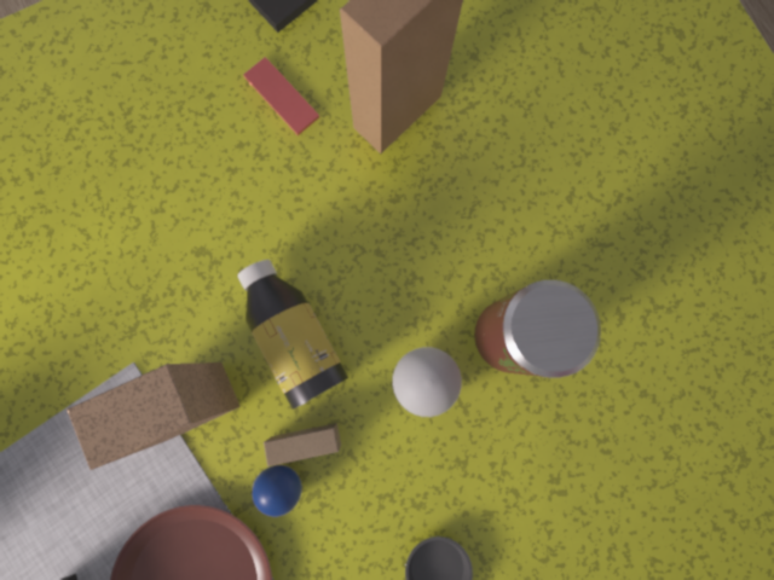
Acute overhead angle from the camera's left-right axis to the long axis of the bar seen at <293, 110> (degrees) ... 48
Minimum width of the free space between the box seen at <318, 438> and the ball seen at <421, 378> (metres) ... 0.06
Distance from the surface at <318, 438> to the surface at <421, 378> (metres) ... 0.10
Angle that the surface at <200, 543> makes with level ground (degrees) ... 0
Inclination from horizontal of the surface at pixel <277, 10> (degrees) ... 0
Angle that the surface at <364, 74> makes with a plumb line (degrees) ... 0
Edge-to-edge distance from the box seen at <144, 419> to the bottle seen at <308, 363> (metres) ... 0.04
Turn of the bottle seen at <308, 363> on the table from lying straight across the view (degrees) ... 61
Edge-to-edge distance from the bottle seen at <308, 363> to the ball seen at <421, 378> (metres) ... 0.04
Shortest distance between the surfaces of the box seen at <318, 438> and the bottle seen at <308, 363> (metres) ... 0.02
